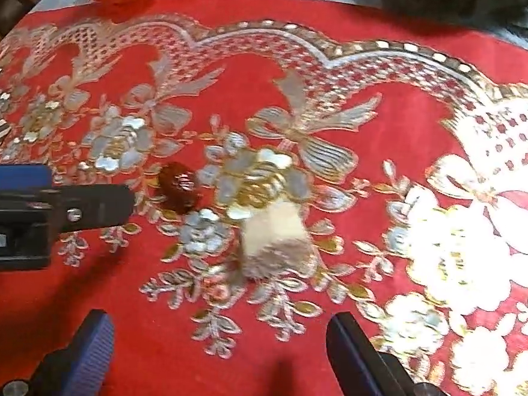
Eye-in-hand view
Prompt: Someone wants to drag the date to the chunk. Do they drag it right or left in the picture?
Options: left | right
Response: right

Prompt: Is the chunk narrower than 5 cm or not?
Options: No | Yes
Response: Yes

